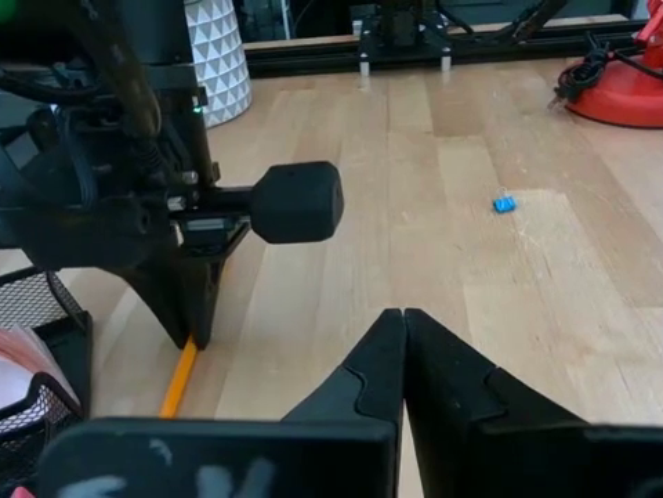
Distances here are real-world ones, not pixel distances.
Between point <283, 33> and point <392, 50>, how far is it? About 39.3 cm.
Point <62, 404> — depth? That's 22.5 cm.
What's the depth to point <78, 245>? Looks like 18.4 cm.
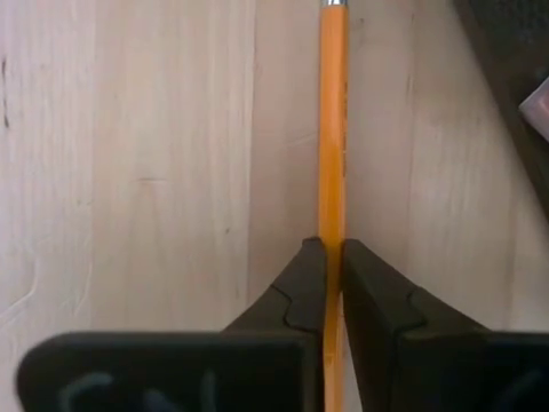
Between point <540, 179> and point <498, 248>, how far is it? About 2.3 cm.
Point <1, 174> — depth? That's 11.3 cm.
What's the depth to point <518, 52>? Looks like 9.5 cm.
